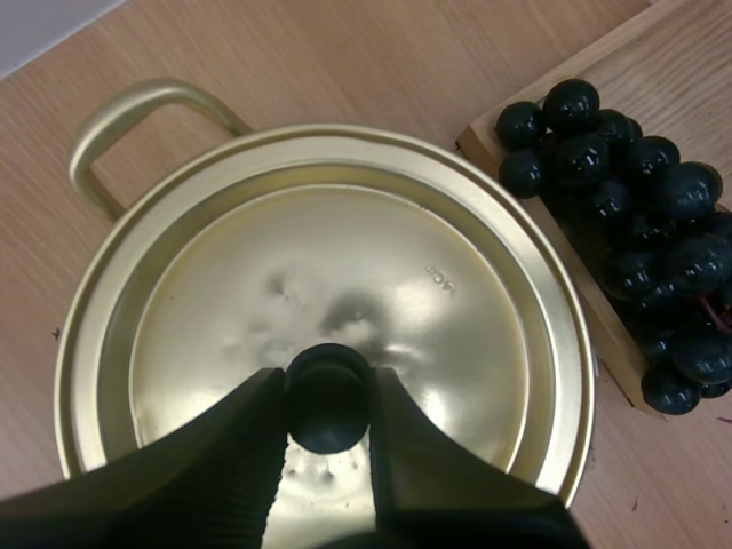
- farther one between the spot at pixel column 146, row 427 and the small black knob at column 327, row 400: spot at pixel column 146, row 427
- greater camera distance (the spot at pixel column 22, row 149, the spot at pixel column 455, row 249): spot at pixel column 22, row 149
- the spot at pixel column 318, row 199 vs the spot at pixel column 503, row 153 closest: spot at pixel column 318, row 199
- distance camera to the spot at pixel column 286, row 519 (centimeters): 13.8
